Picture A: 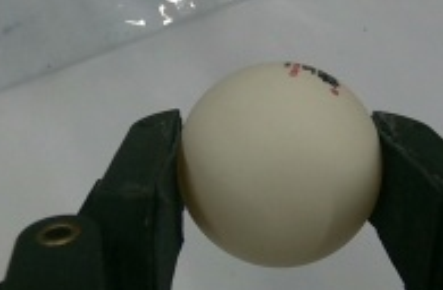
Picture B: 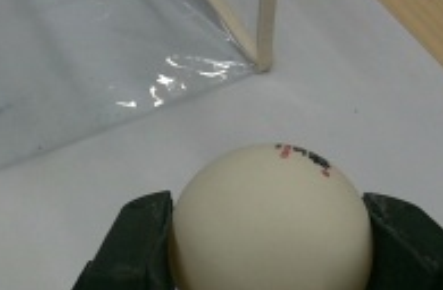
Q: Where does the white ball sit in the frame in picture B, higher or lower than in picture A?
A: lower
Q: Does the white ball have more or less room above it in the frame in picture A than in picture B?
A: less
